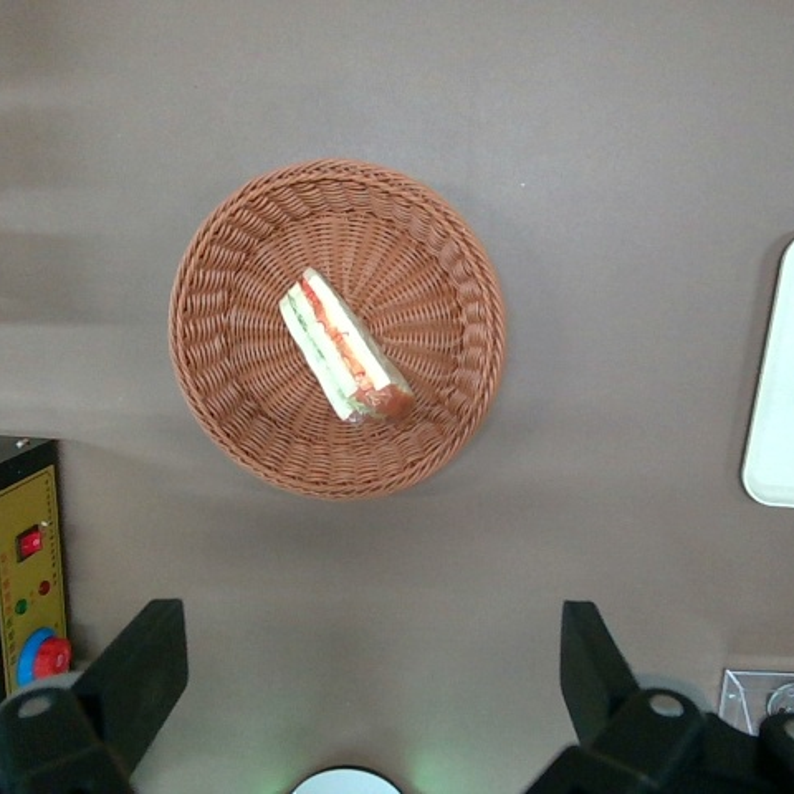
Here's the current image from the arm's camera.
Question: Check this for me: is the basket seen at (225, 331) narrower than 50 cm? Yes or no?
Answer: Yes

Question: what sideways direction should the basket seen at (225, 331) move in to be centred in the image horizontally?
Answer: right

